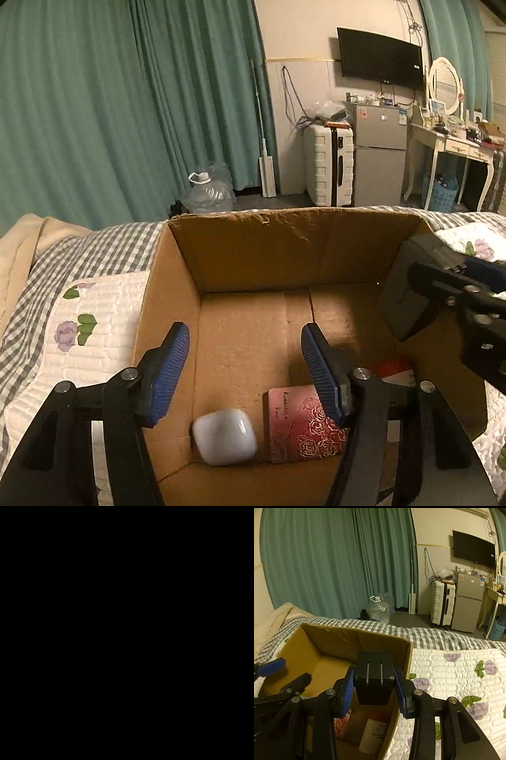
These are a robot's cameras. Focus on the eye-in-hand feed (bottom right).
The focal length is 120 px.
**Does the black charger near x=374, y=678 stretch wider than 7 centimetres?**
No.

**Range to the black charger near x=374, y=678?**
10.0 centimetres.

